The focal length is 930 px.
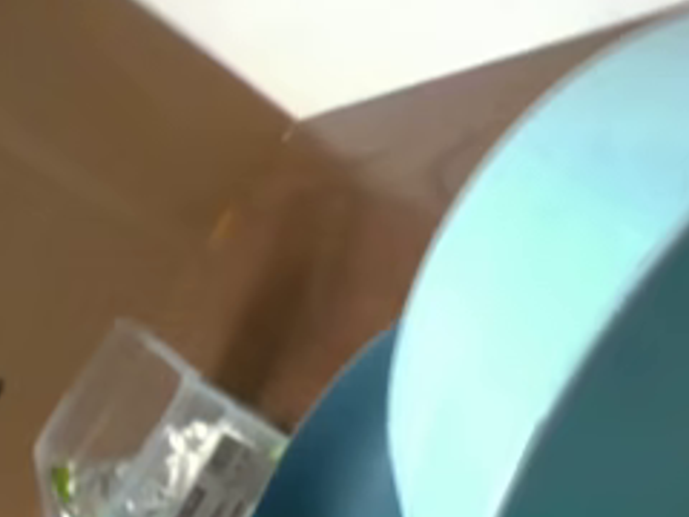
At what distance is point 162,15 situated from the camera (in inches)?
44.58

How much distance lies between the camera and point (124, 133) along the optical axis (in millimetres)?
1140

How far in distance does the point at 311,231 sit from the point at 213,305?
0.661ft

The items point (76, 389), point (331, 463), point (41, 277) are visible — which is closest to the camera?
point (331, 463)

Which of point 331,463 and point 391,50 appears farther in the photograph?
point 391,50

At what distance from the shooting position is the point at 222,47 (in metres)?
1.098

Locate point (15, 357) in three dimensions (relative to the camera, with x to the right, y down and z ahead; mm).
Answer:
(-377, 116, 1112)

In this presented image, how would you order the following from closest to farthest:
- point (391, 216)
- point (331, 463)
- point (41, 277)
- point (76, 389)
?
point (331, 463) → point (391, 216) → point (76, 389) → point (41, 277)

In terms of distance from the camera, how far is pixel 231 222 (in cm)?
116.0

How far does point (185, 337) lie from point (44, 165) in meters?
0.271

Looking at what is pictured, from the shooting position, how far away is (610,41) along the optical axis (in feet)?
1.834

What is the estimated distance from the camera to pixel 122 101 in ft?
3.728

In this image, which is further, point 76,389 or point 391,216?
point 76,389

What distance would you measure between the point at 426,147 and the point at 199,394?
0.295 metres

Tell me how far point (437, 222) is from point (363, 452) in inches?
8.08

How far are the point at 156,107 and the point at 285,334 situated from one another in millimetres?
492

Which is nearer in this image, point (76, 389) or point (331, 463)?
point (331, 463)

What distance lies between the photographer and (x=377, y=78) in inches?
35.39

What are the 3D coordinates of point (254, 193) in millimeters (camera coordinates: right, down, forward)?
(-106, -77, 1144)

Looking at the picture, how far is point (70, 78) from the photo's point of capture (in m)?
1.114

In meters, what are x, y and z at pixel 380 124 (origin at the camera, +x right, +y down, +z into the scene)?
(0.036, -0.123, 0.870)

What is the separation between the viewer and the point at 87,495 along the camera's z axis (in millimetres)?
567

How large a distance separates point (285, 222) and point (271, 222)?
4.8cm
